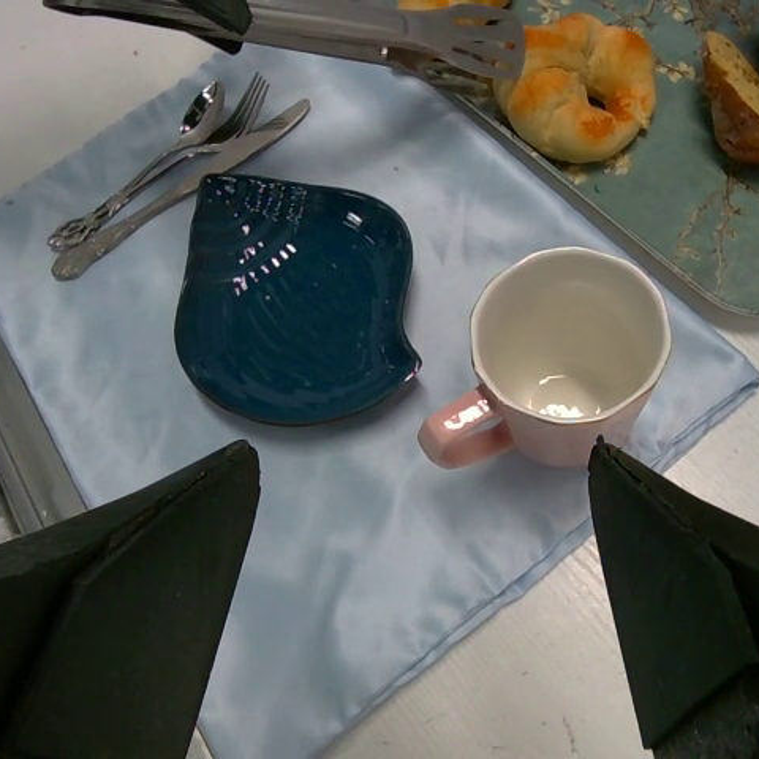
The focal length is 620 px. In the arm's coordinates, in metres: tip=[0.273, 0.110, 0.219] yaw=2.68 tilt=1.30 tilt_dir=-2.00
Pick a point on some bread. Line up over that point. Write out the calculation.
Bread: at (581, 59)
Going straight down, the gripper lands at: (483, 567)
Offset right in the picture ~ 0.074 m
Offset up in the picture ~ 0.317 m
Picture right, in the arm's axes = (cos(yaw), sin(yaw)) = (cos(2.68), sin(2.68)) = (-0.895, 0.445)
Picture up, in the arm's axes = (-sin(yaw), cos(yaw)) = (-0.445, -0.895)
Move = offset right * picture right + offset up * picture up = 0.074 * (-0.895, 0.445) + 0.317 * (-0.445, -0.895) = (-0.207, -0.251) m
Goal = tip + move = (0.273, 0.110) + (-0.207, -0.251) = (0.066, -0.141) m
Length of the move = sqrt((-0.207)**2 + (-0.251)**2) = 0.325 m
Lined up before the move (within 0.02 m)? 0.325 >= 0.02, so no
